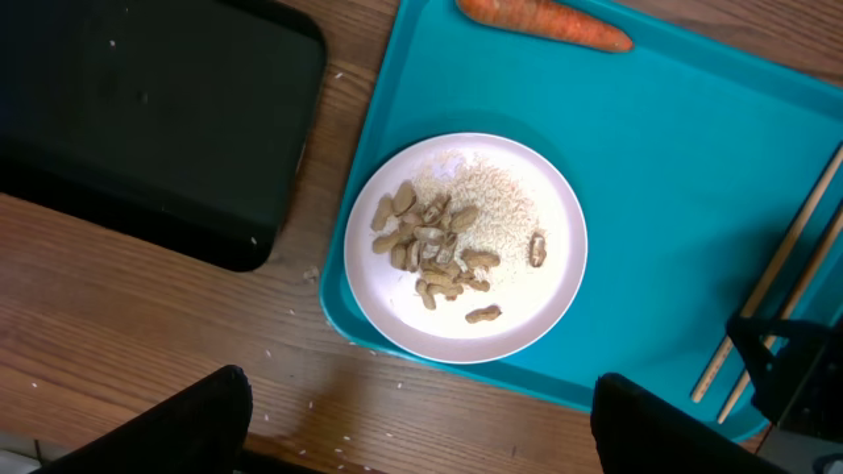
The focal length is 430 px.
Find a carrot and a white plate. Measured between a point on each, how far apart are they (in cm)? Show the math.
Carrot: at (543, 19), depth ≈ 28.1 cm
White plate: at (435, 333), depth ≈ 36.4 cm
Offset across the image ≈ 23.6 cm
Depth offset = 36.4 - 28.1 = 8.3 cm
Straight-line distance = sqrt(offset across the image^2 + depth offset^2) = sqrt(23.6^2 + 8.3^2) = 25.0 cm
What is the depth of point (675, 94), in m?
0.315
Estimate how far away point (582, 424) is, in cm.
39.7
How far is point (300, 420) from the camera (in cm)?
39.9
